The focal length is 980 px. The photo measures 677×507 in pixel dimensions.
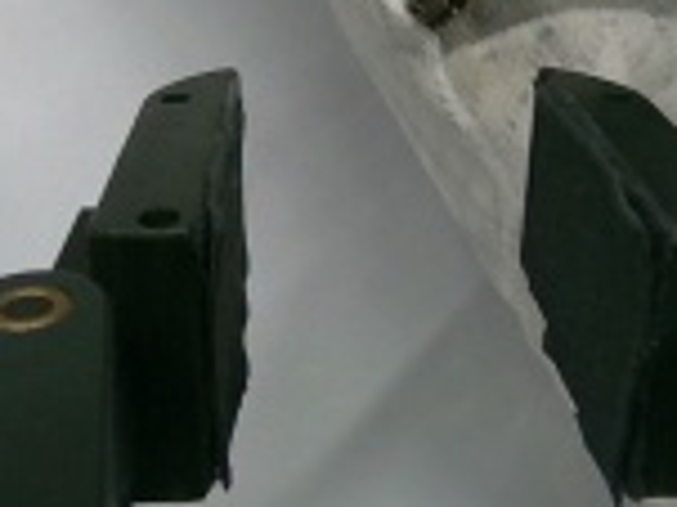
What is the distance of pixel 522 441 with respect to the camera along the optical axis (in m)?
0.141

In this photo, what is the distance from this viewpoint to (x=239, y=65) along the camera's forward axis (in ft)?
0.543

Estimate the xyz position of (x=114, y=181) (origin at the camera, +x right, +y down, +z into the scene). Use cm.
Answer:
(-2.0, -0.7, 8.8)

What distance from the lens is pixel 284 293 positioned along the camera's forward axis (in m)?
0.148

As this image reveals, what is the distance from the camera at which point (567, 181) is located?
0.094m

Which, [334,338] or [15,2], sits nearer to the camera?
[334,338]

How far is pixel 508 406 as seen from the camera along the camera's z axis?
0.144 metres

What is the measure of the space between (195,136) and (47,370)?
0.033 m

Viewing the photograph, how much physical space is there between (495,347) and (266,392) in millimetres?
35

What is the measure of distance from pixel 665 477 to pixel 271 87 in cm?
10.1

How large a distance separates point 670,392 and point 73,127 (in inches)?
4.29

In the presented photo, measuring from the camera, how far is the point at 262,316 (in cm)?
14.6

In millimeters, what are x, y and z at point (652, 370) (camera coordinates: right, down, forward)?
(25, 9, 80)

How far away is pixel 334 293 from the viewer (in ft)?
0.489

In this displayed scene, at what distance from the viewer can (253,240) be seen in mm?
151

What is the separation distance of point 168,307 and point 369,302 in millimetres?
70

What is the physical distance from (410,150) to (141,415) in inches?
3.43

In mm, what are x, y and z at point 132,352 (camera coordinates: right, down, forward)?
(-17, 8, 83)

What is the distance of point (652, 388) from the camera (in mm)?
80
